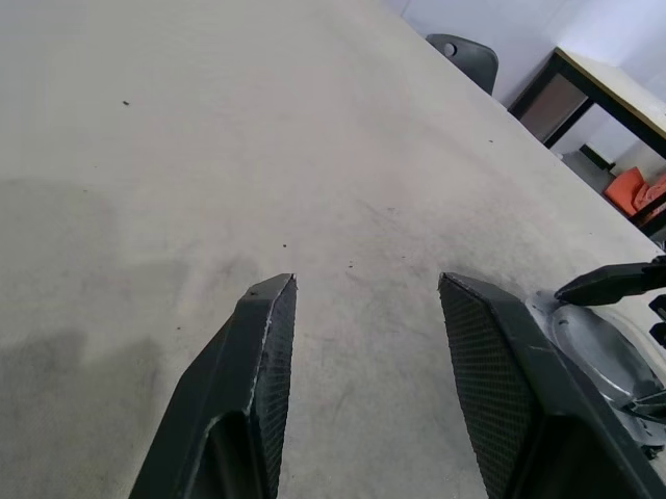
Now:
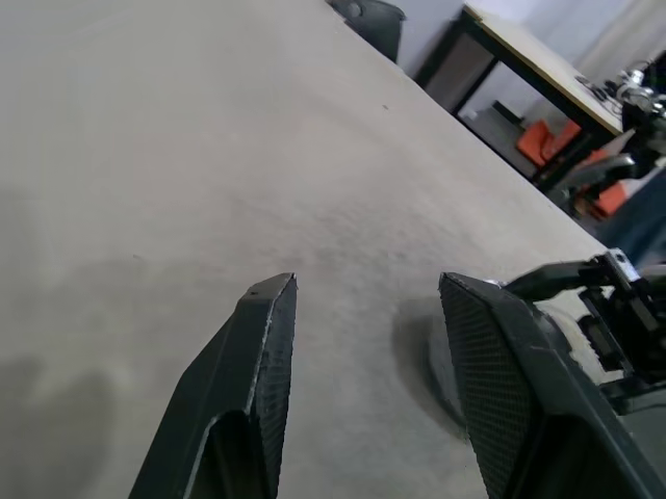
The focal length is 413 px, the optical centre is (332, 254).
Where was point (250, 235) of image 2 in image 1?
[379, 238]
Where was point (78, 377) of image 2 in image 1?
hidden
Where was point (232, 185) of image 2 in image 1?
[363, 193]
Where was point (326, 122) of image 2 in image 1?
[438, 147]
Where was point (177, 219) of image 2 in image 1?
[321, 217]
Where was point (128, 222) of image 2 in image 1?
[284, 214]
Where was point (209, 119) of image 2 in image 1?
[342, 135]
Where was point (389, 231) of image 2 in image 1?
[498, 252]
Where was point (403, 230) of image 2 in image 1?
[510, 253]
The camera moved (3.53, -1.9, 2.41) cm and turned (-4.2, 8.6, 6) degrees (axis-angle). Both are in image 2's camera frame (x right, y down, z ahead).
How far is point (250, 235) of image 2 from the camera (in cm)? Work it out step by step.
In image 1: (379, 238)
Lens distortion: small
Corrected for the turn = (379, 238) rotated by (4.2, -8.6, -6) degrees = (313, 206)
Shift in x = 313 - 250 = 63 px
Pixels from centre = 313 - 332 = -19 px
Depth = (focal length · move right - pixels from centre · move ahead) / shift = (413 · 3.53 - (-19) · 2.41) / 63 = (1457.89 - (-45.79)) / 63 = 1503.68 / 63 = 23.9 cm
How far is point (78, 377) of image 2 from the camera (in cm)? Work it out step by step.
In image 1: hidden, so can't triangulate
Estimated depth ≈ 14.6 cm
